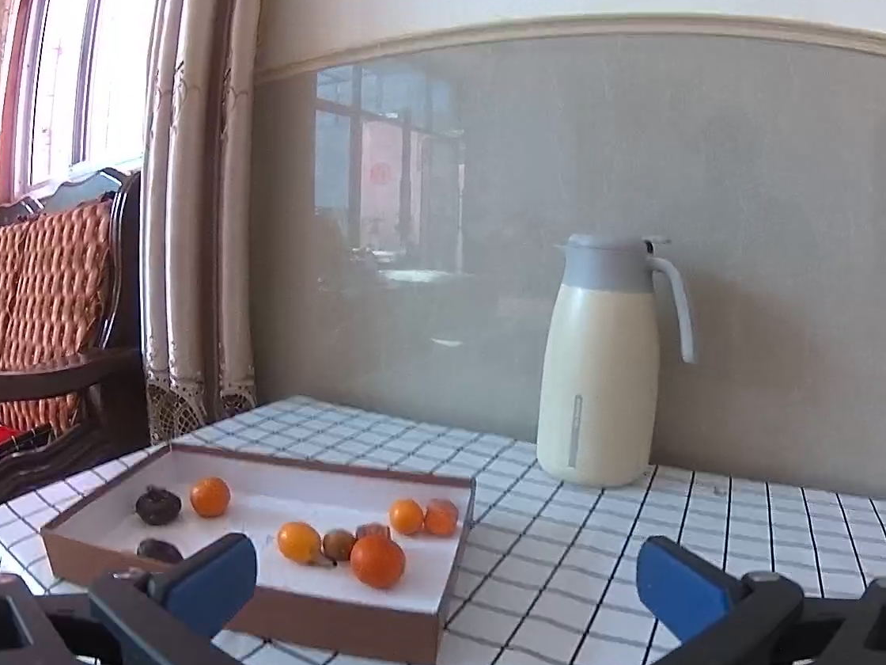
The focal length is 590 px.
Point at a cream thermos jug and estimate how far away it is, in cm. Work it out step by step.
Position in the image: (601, 368)
Endpoints: (602, 485), (635, 238)
Apparent span = √((635 - 602)² + (485 - 238)²) = 249 px
Physical span ≈ 26.5 cm
Depth = focal length × physical span / apparent span = 590 × 26.5 / 249 = 62.8 cm
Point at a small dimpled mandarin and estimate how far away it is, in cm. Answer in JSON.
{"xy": [403, 514], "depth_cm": 51.3}
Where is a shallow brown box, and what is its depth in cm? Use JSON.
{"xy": [324, 608], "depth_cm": 35.2}
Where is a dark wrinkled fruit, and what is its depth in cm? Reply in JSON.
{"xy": [157, 504], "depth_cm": 49.5}
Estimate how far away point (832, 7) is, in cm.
48.9
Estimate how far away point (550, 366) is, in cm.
64.2
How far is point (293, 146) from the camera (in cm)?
87.9
